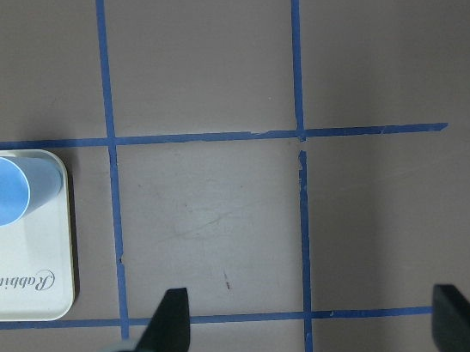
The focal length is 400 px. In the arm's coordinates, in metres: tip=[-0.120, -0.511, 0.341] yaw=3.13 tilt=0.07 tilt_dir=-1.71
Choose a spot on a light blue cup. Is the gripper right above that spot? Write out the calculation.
Light blue cup: pixel (29, 179)
Going straight down, the gripper lands at: (287, 185)
Offset right in the picture ~ -0.278 m
Offset up in the picture ~ 0.023 m
Picture right, in the arm's axes = (cos(yaw), sin(yaw)) = (cos(3.13), sin(3.13)) = (-1.000, 0.012)
Picture up, in the arm's axes = (-sin(yaw), cos(yaw)) = (-0.012, -1.000)
Move = offset right * picture right + offset up * picture up = -0.278 * (-1.000, 0.012) + 0.023 * (-0.012, -1.000) = (0.278, -0.026) m
Goal = tip + move = (-0.120, -0.511) + (0.278, -0.026) = (0.158, -0.537) m
Length of the move = sqrt(0.278**2 + (-0.026)**2) = 0.279 m
Lined up (within 0.02 m)? 0.279 >= 0.02, so no
